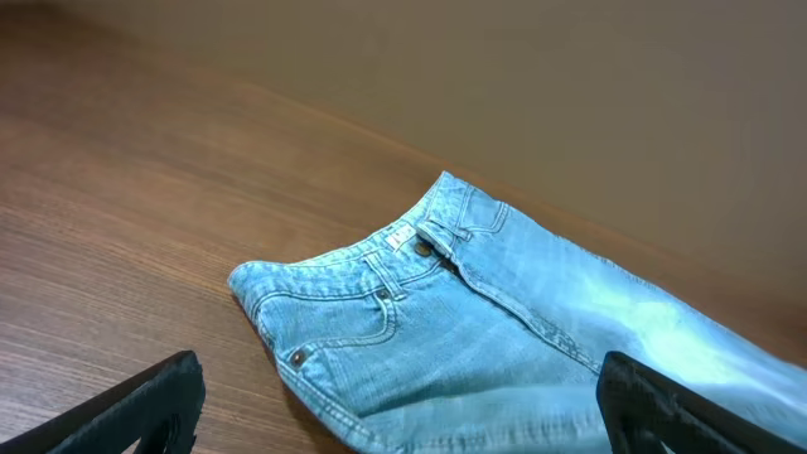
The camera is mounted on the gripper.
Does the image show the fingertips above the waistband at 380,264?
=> No.
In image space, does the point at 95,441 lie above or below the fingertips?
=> Below.
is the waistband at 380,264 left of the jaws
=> Yes.
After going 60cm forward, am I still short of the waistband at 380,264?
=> No.
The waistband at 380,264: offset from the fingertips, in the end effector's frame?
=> Left by 2.1cm, down by 11.5cm, forward by 24.0cm.
